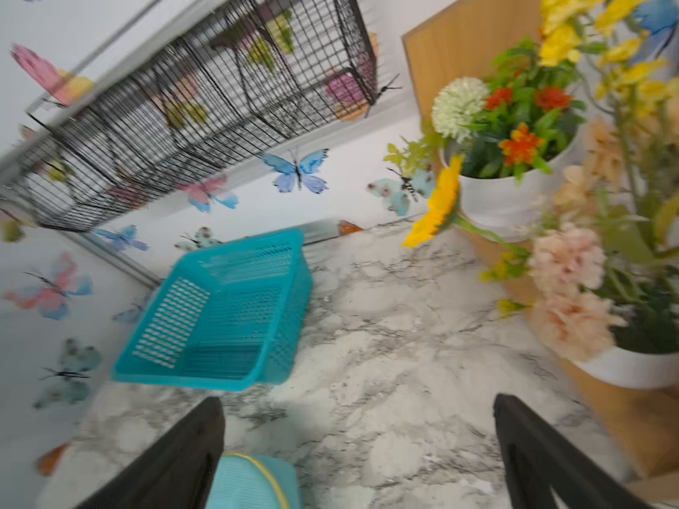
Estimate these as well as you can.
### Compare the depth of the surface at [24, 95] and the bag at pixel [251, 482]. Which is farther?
The surface at [24, 95], it's more distant.

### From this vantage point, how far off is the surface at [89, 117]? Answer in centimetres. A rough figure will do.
About 49 cm from the camera.

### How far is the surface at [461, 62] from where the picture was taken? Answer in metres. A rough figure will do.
Roughly 0.29 m from the viewpoint.

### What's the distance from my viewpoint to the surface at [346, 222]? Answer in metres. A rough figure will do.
Maybe 0.60 m.

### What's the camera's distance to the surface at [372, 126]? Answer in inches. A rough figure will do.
Roughly 18 in.

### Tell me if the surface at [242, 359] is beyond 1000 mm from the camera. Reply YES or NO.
NO

